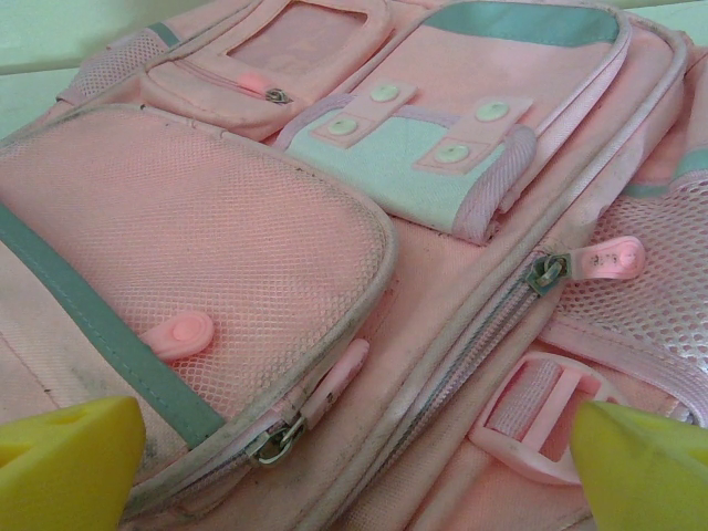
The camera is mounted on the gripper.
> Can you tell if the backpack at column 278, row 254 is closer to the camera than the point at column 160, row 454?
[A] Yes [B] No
[B]
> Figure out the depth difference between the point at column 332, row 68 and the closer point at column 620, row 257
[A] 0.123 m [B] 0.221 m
[A]
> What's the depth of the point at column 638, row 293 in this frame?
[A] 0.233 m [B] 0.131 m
[B]
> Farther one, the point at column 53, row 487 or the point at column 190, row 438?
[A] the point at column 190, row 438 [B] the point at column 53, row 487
[A]
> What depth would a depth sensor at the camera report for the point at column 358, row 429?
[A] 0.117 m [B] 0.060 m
[A]
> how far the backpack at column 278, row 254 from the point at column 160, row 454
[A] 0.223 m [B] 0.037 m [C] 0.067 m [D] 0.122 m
[C]
